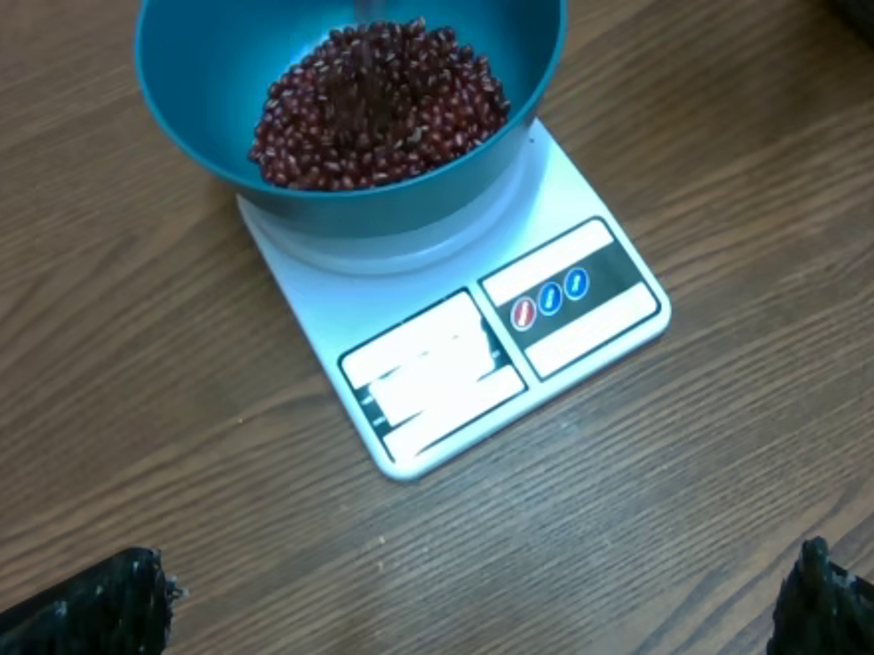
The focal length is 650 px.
Input: Need the left-right offset of the scale near x=465, y=314 wrt the fingertips. I need it in meters.
Output: left: 0.008
Input: Looking at this frame, should the TCP go left to align with the bowl near x=217, y=46? (Y/N)
Output: Y
Input: From the camera's perspective on the wrist, up or down to point at the bowl near x=217, y=46?
Output: up
Input: How much farther forward along the tool axis is the scale near x=465, y=314 than the fingertips in meters?
Output: 0.202
Input: How much approach distance remains between the fingertips and the bowl near x=217, y=46 in meters?
Output: 0.244
